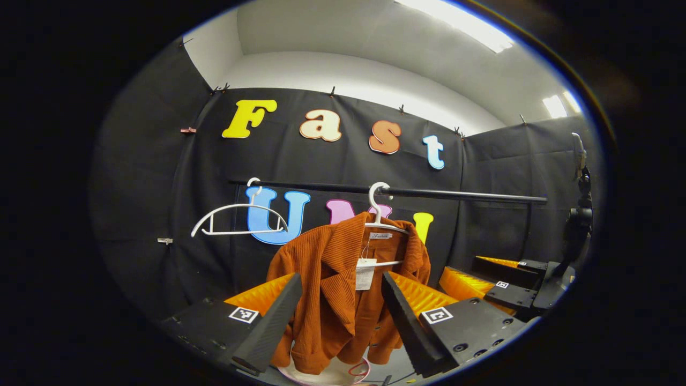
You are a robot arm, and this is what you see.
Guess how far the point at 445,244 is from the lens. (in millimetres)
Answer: 983 millimetres.
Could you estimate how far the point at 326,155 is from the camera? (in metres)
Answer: 0.886 metres.
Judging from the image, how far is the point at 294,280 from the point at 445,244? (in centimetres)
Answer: 116.9 centimetres.
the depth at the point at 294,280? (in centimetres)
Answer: 13.0 centimetres.
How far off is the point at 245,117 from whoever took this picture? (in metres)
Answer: 0.796 metres.
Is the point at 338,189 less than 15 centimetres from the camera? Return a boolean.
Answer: False
